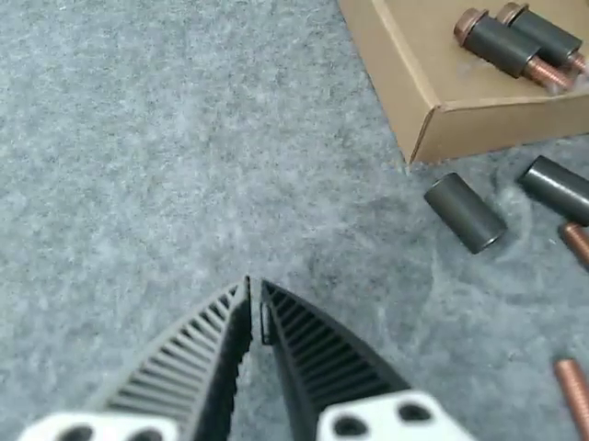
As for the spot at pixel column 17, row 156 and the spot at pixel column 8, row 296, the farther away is the spot at pixel column 17, row 156.
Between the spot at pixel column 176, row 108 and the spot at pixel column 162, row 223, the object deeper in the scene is the spot at pixel column 176, row 108.
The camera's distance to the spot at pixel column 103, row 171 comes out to 0.21 metres.
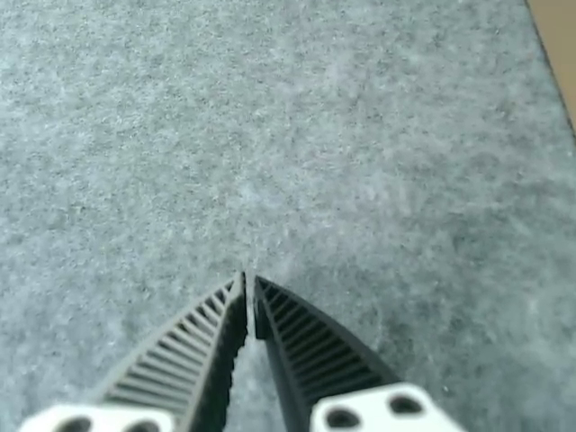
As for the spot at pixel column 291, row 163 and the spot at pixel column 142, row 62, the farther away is the spot at pixel column 142, row 62.
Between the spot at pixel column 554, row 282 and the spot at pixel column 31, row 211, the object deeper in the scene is the spot at pixel column 31, row 211.
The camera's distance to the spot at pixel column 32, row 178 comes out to 0.20 metres.
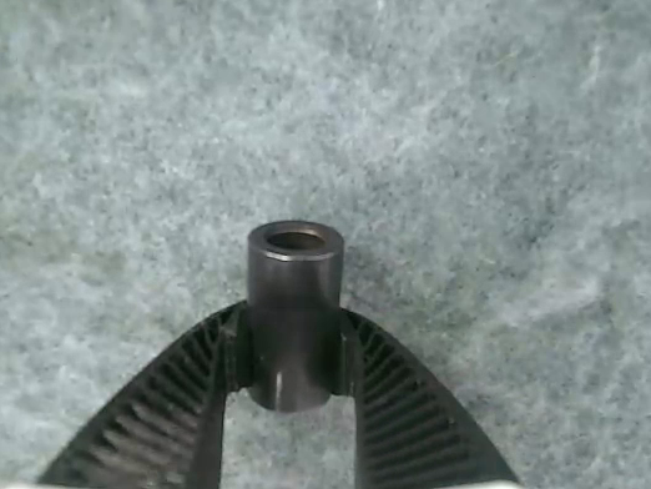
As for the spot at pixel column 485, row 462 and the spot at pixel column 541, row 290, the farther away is the spot at pixel column 541, row 290.
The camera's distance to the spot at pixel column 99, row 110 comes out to 0.12 metres.
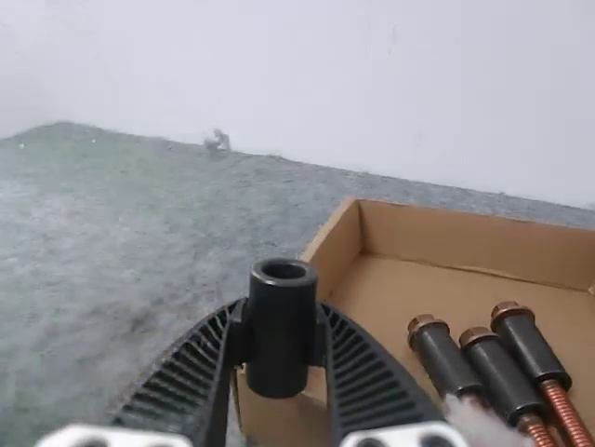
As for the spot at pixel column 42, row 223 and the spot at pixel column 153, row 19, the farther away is the spot at pixel column 153, row 19.
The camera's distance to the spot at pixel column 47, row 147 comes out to 0.51 metres.
